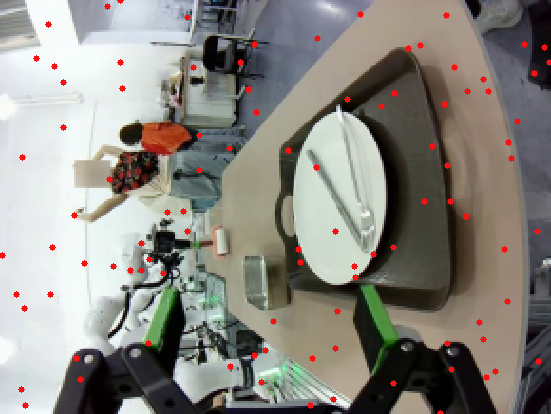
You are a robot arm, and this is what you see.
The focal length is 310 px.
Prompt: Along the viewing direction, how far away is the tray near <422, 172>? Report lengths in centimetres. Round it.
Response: 32cm

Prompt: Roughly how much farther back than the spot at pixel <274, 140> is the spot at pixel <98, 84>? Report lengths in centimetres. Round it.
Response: 340cm

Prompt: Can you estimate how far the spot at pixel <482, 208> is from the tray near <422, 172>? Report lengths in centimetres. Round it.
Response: 9cm

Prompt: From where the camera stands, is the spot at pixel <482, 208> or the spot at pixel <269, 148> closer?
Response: the spot at pixel <482, 208>

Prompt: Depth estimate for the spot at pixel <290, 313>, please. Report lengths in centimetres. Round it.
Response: 67cm

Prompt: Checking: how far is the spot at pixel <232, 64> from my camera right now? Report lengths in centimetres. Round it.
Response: 324cm

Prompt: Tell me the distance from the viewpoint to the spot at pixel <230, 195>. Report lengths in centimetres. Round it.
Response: 119cm

